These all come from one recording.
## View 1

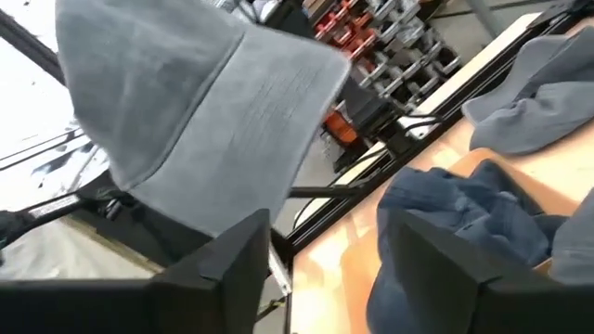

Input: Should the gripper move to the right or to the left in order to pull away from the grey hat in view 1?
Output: left
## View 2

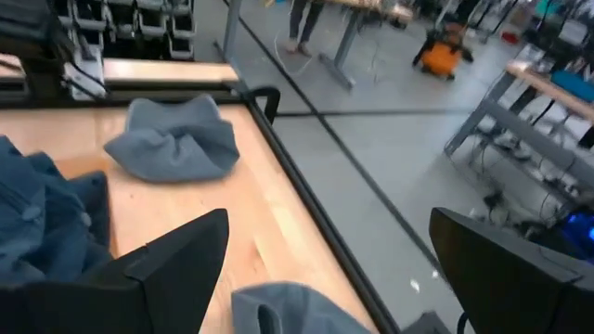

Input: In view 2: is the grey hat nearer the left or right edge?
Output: left
